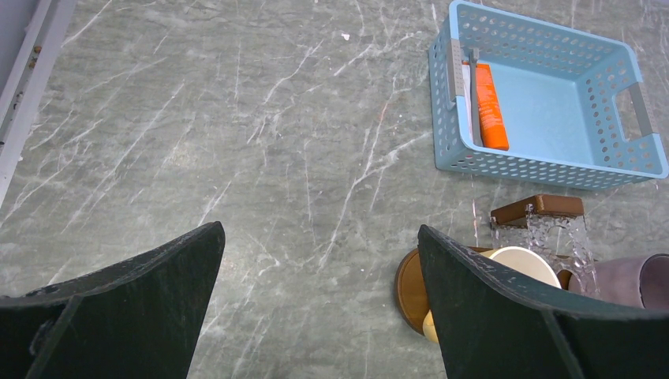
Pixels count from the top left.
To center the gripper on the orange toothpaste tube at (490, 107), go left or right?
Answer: Right
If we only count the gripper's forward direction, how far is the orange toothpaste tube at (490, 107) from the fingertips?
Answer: Around 11.9 inches
